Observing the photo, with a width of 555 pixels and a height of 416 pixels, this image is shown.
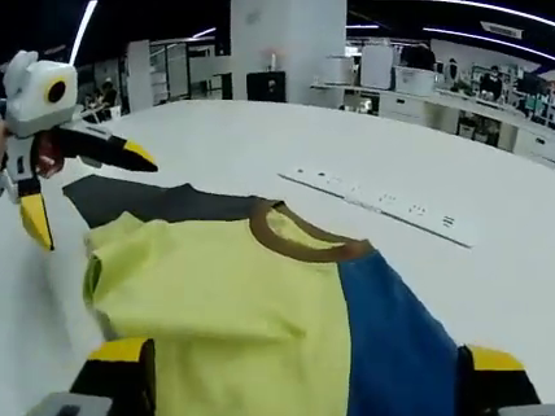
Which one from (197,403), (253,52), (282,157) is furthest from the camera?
(253,52)

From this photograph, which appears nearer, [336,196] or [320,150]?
[336,196]

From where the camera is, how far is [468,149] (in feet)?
1.90

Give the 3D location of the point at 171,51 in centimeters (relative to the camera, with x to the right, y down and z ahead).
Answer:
(-254.9, -367.4, 533.0)

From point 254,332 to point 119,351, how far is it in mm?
101

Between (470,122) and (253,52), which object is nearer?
(253,52)

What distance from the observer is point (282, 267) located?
0.23 m

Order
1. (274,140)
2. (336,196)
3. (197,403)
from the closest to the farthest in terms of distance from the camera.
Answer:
(197,403) → (336,196) → (274,140)

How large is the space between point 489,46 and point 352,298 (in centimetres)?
672.8

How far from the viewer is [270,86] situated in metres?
2.50

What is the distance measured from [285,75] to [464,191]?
2.54 m

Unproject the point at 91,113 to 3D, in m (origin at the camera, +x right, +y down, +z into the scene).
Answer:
(-3.469, -1.760, 3.989)

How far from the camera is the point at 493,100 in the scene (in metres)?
3.65

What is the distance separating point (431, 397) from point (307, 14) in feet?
10.19

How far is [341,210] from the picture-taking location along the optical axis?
322 mm

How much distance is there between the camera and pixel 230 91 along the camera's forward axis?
3.24 m

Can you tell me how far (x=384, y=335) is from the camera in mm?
161

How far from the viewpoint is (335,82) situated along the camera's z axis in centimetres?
234.8

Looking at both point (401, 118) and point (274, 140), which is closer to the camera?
point (274, 140)

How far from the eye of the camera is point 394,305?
0.18m

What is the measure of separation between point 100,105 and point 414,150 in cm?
547.8

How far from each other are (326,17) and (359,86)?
1.11m

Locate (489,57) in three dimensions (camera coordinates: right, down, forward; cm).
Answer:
(441.6, -333.9, 388.1)
